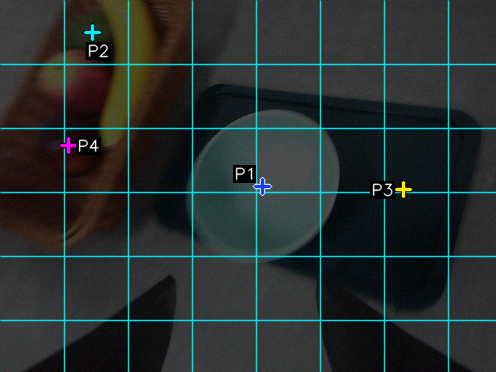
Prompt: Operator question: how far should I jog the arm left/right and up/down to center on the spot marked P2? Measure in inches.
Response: 6.5 to the left; 3.6 up

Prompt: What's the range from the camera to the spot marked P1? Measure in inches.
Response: 13.5

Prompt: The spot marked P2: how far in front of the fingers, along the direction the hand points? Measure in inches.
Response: 13.4

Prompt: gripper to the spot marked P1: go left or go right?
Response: right

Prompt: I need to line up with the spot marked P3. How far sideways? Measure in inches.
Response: 5.0 to the right

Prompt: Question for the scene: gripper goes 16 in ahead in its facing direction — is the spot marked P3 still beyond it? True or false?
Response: false

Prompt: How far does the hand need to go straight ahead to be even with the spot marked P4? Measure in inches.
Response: 10.5

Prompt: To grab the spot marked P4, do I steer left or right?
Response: left

